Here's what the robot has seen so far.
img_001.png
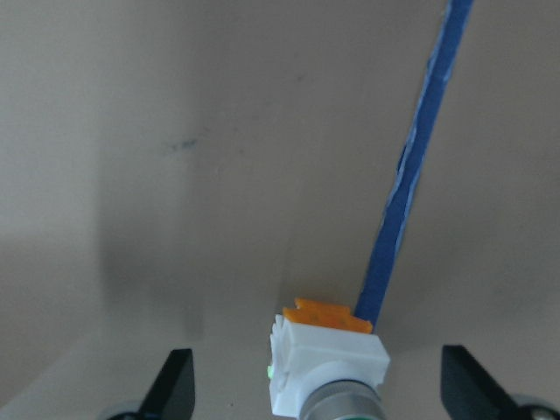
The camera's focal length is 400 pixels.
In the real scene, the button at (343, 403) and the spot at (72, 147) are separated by 12.7 centimetres, point to point.
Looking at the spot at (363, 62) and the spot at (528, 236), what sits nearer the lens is the spot at (363, 62).
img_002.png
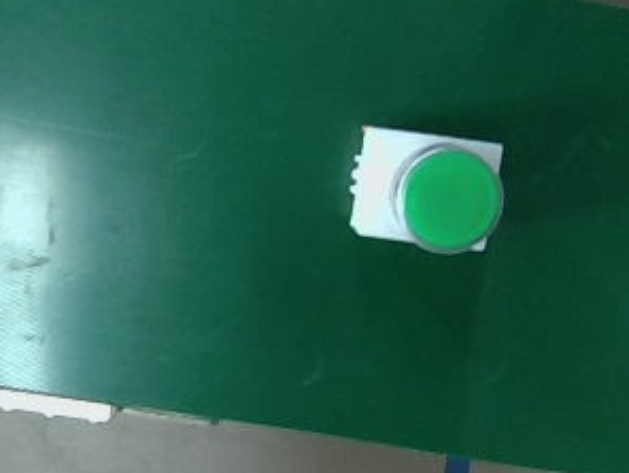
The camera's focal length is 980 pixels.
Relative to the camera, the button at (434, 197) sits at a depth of 27.8 centimetres.
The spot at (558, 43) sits 31.3 centimetres from the camera.
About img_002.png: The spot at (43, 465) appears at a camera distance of 39.5 centimetres.
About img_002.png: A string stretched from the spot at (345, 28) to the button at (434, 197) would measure 6.5 centimetres.
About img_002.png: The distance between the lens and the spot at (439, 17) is 30.9 centimetres.
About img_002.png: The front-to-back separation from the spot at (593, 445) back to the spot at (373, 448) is 7.0 centimetres.
